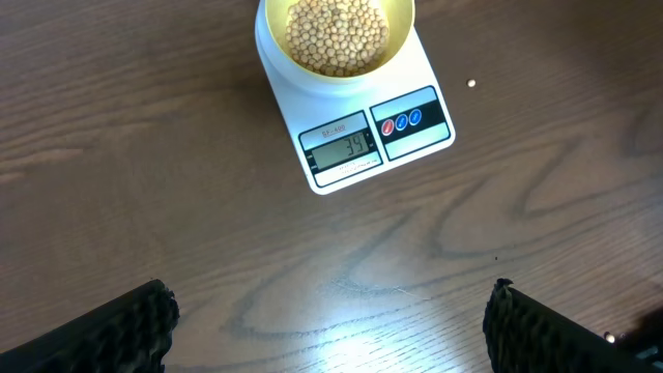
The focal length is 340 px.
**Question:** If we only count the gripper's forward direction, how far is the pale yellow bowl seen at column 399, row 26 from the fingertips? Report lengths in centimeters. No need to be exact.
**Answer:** 25 centimeters more.

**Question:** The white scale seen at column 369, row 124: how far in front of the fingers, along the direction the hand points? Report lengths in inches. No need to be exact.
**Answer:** Roughly 10 inches.

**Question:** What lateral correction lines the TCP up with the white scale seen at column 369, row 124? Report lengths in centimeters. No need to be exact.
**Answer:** 3 centimeters right.

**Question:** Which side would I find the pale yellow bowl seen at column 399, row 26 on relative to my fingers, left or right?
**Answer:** Right, judging by the image.

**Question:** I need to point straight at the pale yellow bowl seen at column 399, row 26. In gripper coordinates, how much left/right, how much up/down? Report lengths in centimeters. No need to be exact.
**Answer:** It's 6 centimeters right and 7 centimeters up in the gripper's frame.

